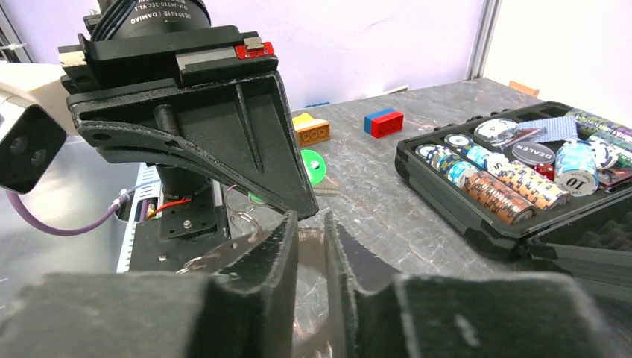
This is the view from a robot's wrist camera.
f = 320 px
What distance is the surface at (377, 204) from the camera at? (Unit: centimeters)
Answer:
44.6 cm
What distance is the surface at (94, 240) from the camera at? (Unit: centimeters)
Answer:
41.0 cm
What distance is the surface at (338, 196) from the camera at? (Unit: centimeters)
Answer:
46.5 cm
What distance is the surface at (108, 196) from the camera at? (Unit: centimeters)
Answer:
48.8 cm
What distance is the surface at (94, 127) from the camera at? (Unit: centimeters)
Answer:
14.6 cm
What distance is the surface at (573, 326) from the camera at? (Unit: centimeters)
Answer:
3.0 cm
